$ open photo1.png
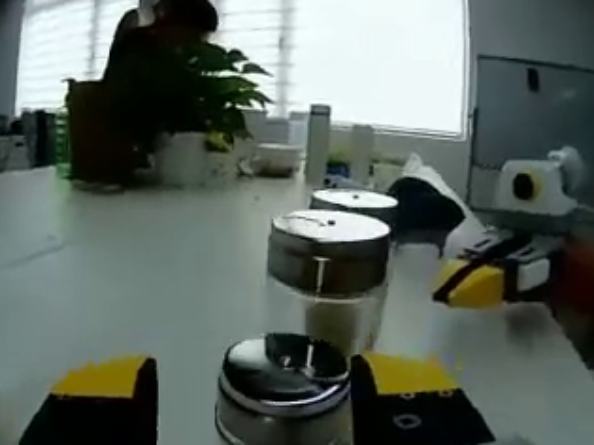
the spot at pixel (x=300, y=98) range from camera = 2.46 m
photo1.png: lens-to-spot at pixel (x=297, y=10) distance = 2.33 m
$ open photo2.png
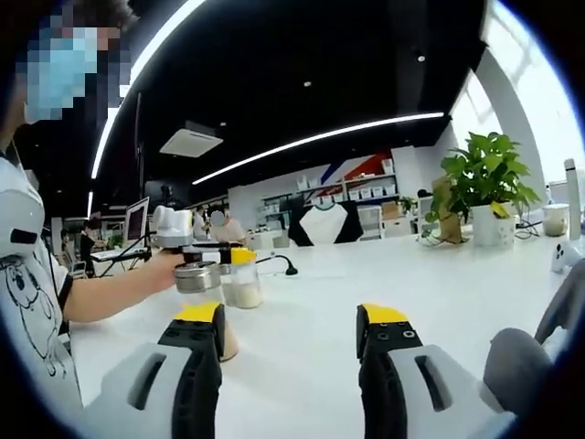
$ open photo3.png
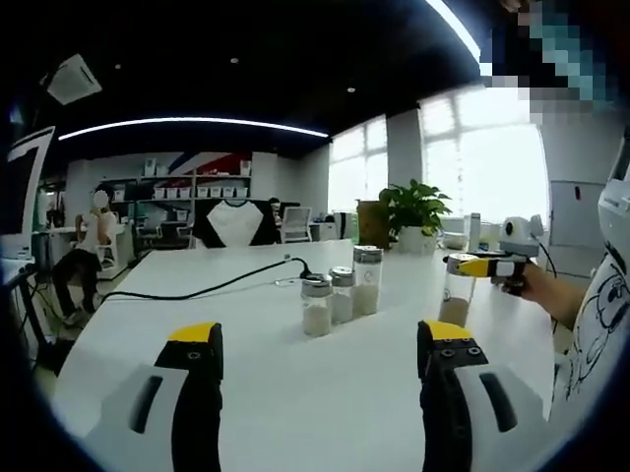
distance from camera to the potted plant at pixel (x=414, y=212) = 0.94 m
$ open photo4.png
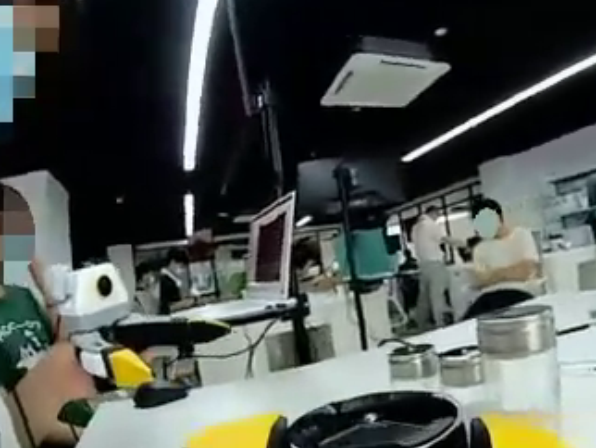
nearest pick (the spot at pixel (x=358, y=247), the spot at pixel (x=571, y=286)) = the spot at pixel (x=358, y=247)
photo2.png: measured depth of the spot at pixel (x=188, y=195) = 2.17 m
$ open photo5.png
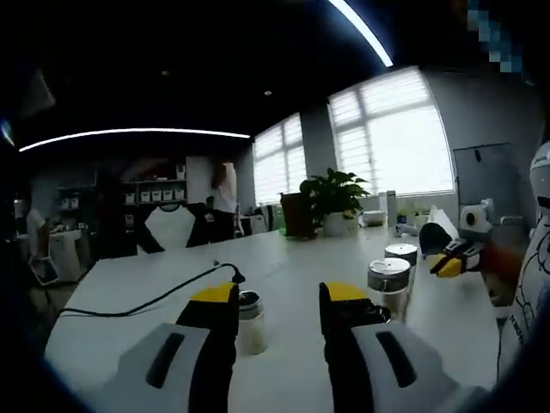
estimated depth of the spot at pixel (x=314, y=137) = 3.00 m
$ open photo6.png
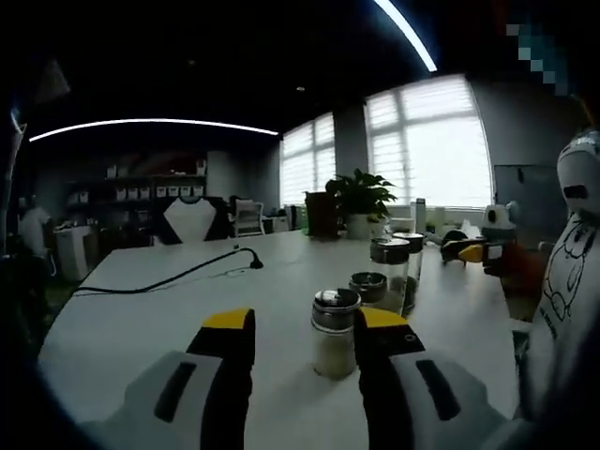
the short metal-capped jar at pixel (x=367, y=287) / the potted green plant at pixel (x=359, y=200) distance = 0.86 m
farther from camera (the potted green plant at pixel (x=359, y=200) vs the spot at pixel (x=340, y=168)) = the spot at pixel (x=340, y=168)
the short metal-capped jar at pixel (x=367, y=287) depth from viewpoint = 0.20 m
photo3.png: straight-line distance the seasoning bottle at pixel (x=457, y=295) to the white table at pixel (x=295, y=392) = 0.27 m
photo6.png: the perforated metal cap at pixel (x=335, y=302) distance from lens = 0.16 m
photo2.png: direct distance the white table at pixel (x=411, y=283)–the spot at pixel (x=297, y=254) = 0.65 m
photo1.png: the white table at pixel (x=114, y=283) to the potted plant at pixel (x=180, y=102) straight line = 0.61 m
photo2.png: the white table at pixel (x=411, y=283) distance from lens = 0.33 m
